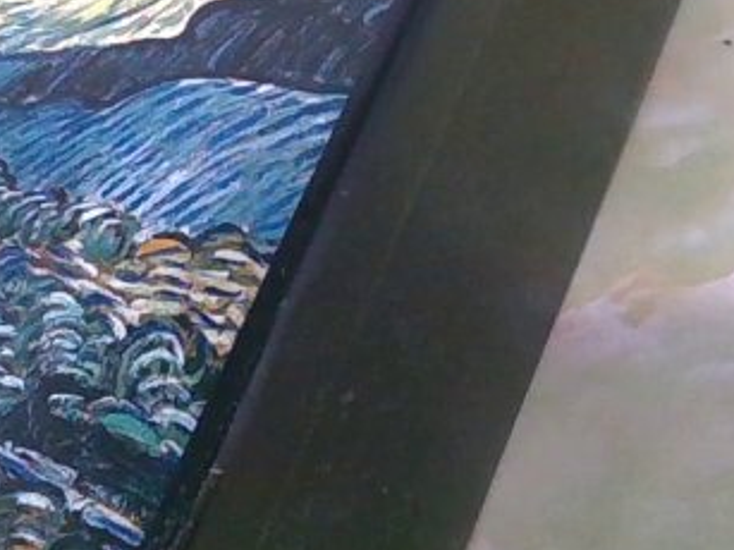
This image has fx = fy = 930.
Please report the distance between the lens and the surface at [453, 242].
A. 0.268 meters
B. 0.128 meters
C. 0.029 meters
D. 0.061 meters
B. 0.128 meters
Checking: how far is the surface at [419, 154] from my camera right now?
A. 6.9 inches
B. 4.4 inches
B. 4.4 inches
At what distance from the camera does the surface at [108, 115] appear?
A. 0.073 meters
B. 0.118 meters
B. 0.118 meters
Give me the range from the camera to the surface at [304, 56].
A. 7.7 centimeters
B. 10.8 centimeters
B. 10.8 centimeters
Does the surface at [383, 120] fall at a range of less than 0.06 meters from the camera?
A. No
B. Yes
A. No
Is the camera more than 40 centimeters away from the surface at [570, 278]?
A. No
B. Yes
A. No
